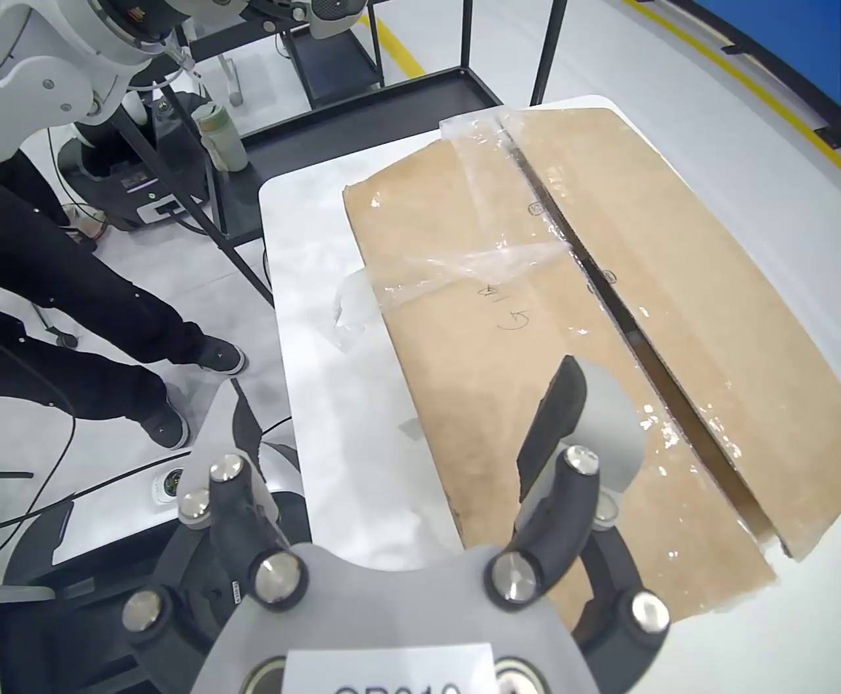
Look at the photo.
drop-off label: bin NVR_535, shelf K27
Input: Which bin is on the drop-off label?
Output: NVR_535
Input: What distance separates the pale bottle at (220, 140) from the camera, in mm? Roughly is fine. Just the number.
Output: 712
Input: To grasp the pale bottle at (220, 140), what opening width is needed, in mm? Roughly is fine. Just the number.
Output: 85
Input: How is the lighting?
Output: The scene is brightly and fairly evenly lit, with some glare on the shiny tape.
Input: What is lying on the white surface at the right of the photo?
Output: a cardboard box
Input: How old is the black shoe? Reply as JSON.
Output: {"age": null, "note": "can't tell from the photo"}
